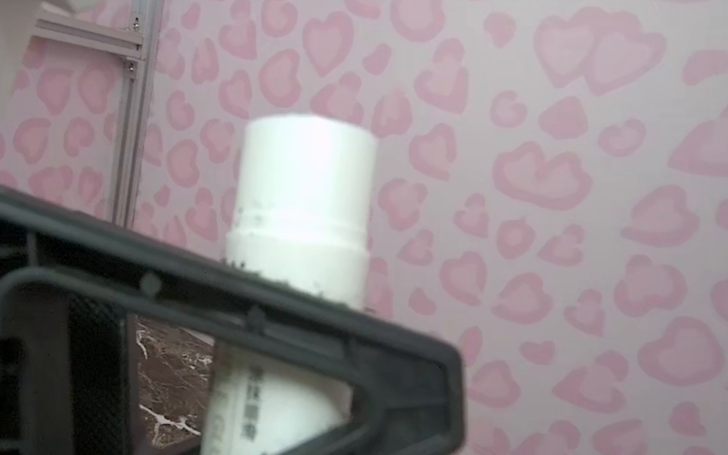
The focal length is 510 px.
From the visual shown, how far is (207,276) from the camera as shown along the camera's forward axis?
0.216ft

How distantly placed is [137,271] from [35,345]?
17mm

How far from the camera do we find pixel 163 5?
79.3cm

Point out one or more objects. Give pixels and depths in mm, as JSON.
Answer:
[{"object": "glue stick", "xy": [297, 201], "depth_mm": 82}]

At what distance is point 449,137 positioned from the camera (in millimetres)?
687

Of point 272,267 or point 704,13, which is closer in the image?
point 272,267

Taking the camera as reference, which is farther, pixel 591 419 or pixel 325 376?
pixel 591 419

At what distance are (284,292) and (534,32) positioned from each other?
2.130 feet

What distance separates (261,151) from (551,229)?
620 millimetres

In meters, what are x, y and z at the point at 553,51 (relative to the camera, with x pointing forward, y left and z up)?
(0.651, -0.197, 0.177)

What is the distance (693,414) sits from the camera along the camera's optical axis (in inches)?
24.96

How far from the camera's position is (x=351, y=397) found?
79 millimetres

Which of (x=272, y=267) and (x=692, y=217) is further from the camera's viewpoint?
(x=692, y=217)

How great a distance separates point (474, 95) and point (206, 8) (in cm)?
41.1

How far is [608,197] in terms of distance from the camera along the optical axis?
2.118 ft

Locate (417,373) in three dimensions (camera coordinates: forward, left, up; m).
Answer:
(0.078, -0.007, -0.021)

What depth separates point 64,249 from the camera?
0.197 ft

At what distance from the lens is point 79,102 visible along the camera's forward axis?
718 millimetres
